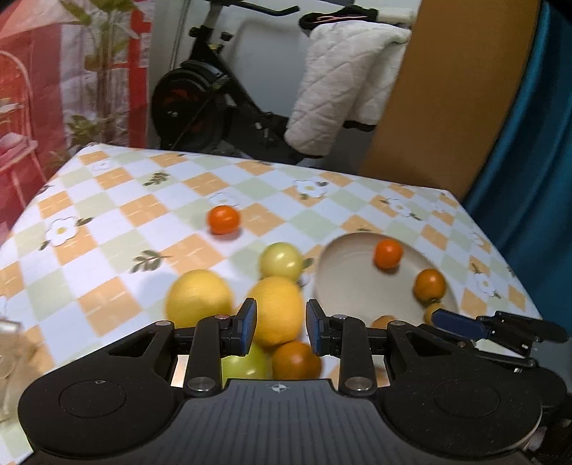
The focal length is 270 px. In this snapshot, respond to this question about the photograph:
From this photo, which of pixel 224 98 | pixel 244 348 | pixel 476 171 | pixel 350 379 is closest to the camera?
pixel 350 379

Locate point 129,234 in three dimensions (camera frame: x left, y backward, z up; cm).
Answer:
(18.1, -28.9, 0.9)

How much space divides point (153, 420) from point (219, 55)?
1226 mm

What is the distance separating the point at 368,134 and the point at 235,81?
615 mm

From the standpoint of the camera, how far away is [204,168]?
426 millimetres

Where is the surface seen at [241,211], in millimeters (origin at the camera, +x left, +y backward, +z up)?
(52, -362, 42)

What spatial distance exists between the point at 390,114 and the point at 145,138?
935 millimetres

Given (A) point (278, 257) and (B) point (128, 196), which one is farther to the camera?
(B) point (128, 196)

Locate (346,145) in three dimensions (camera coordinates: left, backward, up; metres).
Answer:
(-0.309, -1.153, 0.444)

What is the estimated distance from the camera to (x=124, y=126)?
32.37 inches

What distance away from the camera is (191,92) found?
1021 millimetres

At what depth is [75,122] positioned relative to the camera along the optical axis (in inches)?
24.14

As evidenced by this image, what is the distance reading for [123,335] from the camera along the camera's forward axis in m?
0.203

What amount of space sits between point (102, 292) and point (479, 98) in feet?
2.680

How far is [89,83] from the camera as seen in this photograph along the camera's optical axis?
58.0cm

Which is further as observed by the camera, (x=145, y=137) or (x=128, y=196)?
(x=145, y=137)

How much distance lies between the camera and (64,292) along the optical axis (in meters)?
0.210

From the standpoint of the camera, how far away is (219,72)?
0.957 meters

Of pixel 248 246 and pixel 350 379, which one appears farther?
pixel 248 246

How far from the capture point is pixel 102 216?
0.298 m

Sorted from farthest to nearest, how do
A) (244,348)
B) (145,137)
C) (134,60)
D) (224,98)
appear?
1. (224,98)
2. (145,137)
3. (134,60)
4. (244,348)

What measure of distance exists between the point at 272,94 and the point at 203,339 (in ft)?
4.511

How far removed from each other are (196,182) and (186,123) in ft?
3.056
